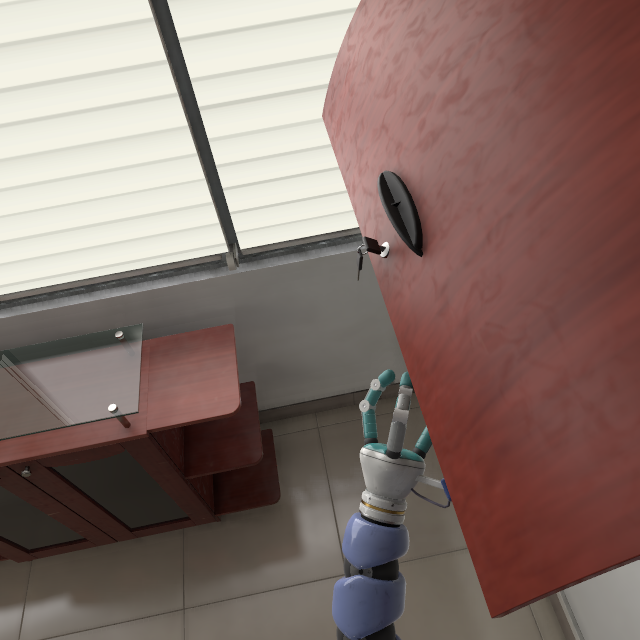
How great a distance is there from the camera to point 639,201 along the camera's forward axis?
374 mm

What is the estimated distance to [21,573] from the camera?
198.9cm

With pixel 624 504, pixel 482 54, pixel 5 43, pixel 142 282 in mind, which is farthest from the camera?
pixel 142 282

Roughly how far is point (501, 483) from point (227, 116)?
100.5 centimetres

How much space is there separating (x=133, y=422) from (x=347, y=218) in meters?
0.818

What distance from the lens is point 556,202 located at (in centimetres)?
43.1

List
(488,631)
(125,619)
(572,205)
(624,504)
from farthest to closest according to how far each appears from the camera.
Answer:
1. (125,619)
2. (488,631)
3. (572,205)
4. (624,504)

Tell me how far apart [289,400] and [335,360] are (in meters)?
0.320

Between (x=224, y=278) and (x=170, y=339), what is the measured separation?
0.814 feet

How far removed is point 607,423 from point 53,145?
120.6cm

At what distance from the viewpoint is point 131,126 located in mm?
1136

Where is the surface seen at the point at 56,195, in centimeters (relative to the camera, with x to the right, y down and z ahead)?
(-63.7, -30.1, 123.5)

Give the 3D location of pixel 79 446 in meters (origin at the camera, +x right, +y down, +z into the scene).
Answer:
(-0.641, 0.337, 1.361)

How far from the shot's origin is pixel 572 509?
1.219 ft

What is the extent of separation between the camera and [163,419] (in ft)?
4.554

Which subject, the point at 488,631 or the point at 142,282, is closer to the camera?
the point at 142,282

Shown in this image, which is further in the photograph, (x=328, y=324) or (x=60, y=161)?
(x=328, y=324)

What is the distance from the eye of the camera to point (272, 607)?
183.6 cm

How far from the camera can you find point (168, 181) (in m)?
1.259

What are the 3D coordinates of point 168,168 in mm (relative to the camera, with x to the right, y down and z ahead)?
(-365, -365, 1231)

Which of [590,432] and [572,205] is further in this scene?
[572,205]

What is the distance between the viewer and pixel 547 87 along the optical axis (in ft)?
1.545

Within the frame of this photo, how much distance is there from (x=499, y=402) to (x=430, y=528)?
168.9 cm
